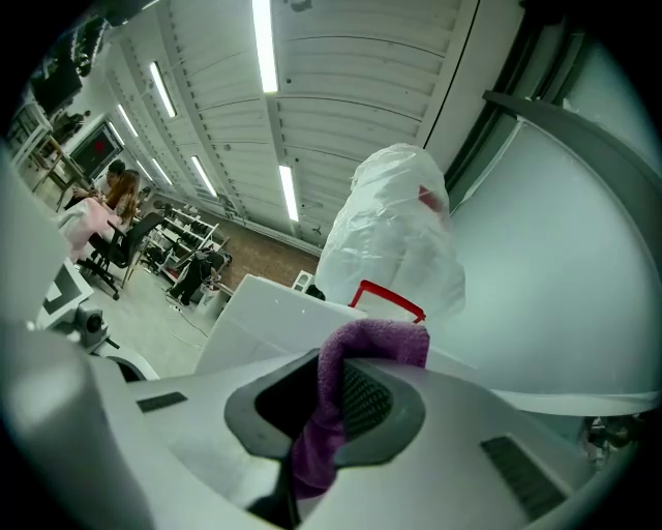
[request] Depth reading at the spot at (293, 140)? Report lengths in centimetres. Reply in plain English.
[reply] The estimated depth of the spot at (293, 140) from the camera is 185.5 centimetres.
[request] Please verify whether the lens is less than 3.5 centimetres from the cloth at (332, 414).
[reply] no
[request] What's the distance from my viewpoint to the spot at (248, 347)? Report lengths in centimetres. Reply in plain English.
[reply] The spot at (248, 347) is at a depth of 11.5 centimetres.
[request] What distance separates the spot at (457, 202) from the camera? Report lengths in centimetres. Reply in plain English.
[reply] From where the picture was taken, the spot at (457, 202) is about 109.3 centimetres away.
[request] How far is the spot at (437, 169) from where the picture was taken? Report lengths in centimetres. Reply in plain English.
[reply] Looking through the camera, the spot at (437, 169) is about 29.2 centimetres away.
